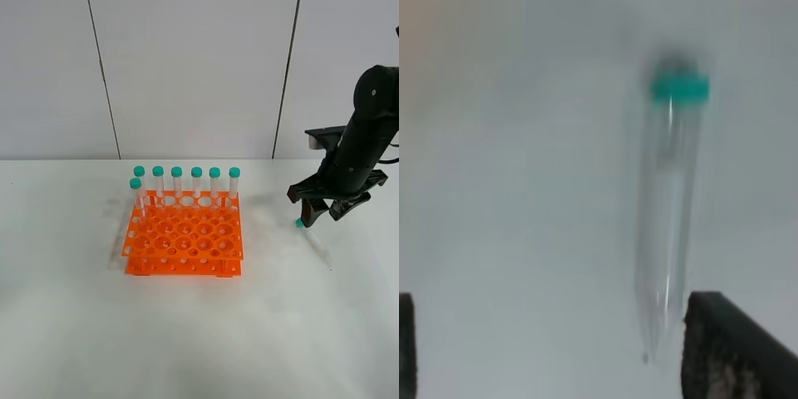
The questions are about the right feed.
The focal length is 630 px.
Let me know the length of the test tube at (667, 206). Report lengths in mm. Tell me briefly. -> Measured along its longest side, the test tube at (667, 206) is about 123mm.
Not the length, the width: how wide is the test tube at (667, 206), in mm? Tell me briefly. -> The span of the test tube at (667, 206) from edge to edge is 21mm.
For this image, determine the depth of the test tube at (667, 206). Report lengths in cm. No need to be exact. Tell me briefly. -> The estimated depth of the test tube at (667, 206) from the camera is 25cm.
